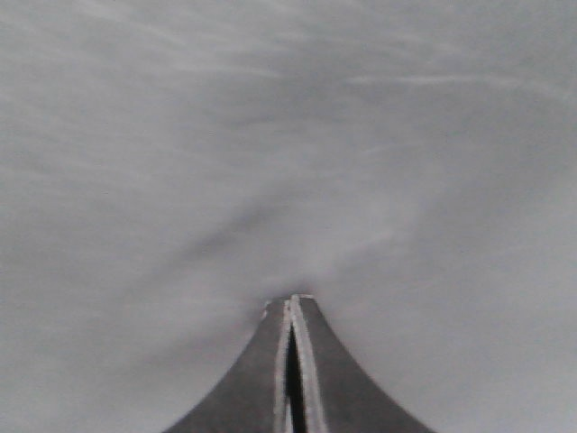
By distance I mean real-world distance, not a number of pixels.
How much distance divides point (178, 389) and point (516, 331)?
111mm

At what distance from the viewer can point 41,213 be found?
0.105m

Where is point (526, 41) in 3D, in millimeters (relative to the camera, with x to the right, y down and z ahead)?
(57, -41, 109)

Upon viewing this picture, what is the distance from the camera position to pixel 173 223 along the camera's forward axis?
0.371 ft

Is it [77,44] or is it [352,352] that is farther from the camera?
[352,352]

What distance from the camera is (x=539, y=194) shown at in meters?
0.126

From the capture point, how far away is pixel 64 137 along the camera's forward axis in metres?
0.101

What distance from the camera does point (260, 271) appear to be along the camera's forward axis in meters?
0.123

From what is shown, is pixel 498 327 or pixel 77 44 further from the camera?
pixel 498 327

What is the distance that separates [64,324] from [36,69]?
6.4 cm

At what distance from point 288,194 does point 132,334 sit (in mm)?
58

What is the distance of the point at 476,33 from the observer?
0.107 metres

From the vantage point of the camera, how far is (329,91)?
107mm

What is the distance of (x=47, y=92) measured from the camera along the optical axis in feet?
0.314

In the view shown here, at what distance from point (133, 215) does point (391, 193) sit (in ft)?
0.225

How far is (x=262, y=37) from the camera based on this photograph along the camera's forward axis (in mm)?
100

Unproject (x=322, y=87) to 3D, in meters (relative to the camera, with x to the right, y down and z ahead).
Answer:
(0.007, -0.029, 0.106)

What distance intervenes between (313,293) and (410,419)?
6.6 centimetres

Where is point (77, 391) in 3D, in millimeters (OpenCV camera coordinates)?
(-61, 52, 126)

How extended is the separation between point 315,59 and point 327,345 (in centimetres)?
6.4
